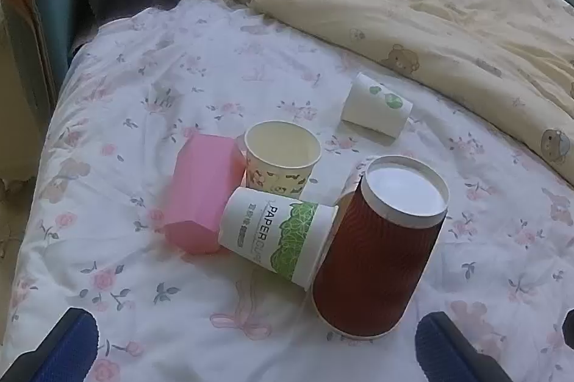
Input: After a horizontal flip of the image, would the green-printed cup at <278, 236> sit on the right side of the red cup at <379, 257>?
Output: yes
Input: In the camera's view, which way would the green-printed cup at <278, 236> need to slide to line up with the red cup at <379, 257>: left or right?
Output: right
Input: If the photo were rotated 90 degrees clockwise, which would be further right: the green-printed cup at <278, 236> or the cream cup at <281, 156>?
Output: the cream cup
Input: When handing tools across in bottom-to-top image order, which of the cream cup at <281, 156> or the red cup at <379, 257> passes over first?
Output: the red cup
